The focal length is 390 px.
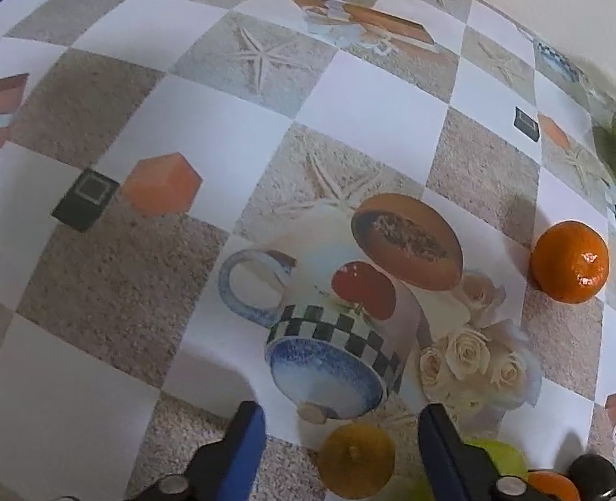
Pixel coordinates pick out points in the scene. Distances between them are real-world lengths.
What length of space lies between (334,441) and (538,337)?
0.12 metres

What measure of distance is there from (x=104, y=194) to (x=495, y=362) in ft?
0.58

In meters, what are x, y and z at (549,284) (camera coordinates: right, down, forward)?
(0.113, 0.013, 0.157)

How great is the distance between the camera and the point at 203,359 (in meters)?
0.13

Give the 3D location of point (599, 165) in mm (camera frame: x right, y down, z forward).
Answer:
(217, -74, 229)

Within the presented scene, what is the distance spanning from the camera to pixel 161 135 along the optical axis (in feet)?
0.50

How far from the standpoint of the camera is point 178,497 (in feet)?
0.22

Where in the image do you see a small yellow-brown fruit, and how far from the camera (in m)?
(356, 460), 0.106 m

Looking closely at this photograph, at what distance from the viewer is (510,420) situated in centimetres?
14.1

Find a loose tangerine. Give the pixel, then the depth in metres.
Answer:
(568, 261), 0.146 metres

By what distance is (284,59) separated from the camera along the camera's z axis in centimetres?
18.4

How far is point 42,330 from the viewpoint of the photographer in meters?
0.12

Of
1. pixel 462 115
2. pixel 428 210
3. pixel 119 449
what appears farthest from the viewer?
pixel 462 115

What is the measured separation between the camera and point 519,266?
6.78 inches

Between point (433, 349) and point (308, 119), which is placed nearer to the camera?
point (433, 349)

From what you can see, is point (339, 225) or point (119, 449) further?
point (339, 225)

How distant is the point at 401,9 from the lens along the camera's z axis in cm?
23.6

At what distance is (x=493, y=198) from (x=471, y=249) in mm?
37

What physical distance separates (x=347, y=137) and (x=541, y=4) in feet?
0.93
